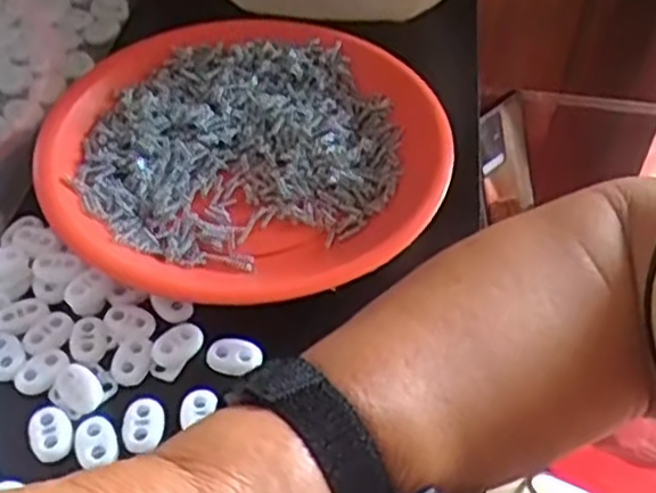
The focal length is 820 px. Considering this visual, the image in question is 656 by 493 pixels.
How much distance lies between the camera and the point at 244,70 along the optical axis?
438mm

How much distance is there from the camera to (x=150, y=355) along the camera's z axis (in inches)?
13.24

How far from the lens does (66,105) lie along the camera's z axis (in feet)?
1.356

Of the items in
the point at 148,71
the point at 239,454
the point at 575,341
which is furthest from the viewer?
the point at 148,71

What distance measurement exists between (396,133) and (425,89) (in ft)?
0.086

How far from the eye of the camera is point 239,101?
42.8 centimetres

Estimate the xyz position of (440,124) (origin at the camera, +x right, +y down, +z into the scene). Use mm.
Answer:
(55, -60, 402)

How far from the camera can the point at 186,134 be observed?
1.346ft

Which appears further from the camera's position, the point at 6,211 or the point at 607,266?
the point at 6,211

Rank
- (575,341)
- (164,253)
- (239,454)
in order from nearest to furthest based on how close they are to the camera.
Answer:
(239,454) < (575,341) < (164,253)

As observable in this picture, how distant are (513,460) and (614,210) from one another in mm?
101

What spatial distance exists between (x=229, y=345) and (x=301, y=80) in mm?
164

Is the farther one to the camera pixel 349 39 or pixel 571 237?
pixel 349 39

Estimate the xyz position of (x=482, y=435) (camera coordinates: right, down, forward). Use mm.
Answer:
(49, 60, 258)

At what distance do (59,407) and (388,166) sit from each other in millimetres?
190

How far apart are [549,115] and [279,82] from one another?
33.4 centimetres

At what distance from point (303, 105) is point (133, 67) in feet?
0.304

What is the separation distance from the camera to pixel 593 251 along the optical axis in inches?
11.48

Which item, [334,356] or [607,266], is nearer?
[334,356]

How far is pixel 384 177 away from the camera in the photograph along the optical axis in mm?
403

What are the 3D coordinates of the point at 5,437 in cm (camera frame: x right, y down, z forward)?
(-12.4, 7.3, 31.5)

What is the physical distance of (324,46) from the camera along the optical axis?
0.444 metres

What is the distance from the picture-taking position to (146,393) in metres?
0.326
